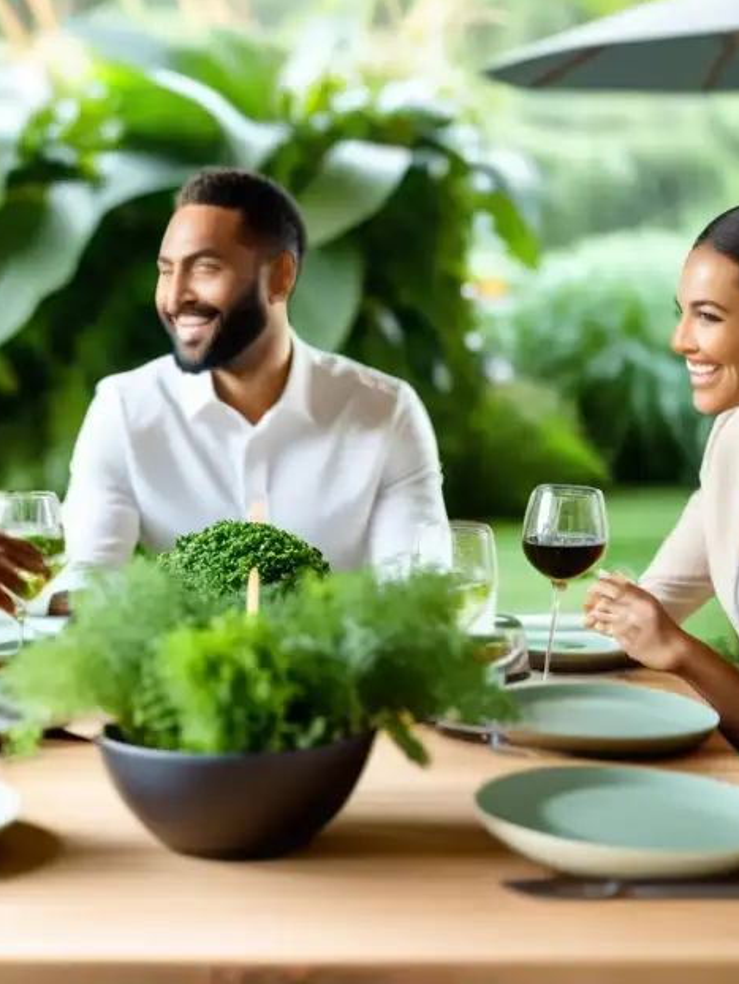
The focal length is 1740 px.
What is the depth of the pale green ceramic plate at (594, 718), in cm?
185.2
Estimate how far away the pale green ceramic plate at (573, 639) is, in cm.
221.9
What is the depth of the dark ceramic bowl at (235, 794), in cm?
140.1
